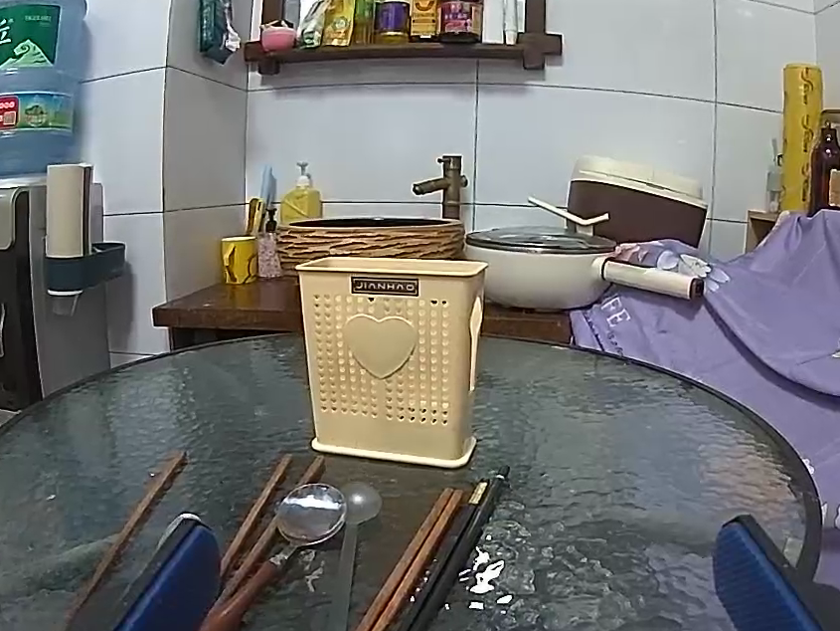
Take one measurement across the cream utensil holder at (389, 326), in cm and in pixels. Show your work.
Physical size ≈ 13.9 cm
Opposite edges: (307, 355), (477, 365)
Size in the image = √((477 - 307)² + (365 - 355)²) = 170 px
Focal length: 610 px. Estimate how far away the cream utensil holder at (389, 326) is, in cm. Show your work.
Depth = focal length × physical size / size in the image = 610 × 13.9 / 170 = 49.9 cm
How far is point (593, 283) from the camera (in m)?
1.07
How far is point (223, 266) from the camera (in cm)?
140.7
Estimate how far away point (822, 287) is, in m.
0.95
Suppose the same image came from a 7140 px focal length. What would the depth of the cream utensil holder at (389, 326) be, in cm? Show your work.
Depth = focal length × physical size / size in the image = 7140 × 13.9 / 170 = 583.8 cm
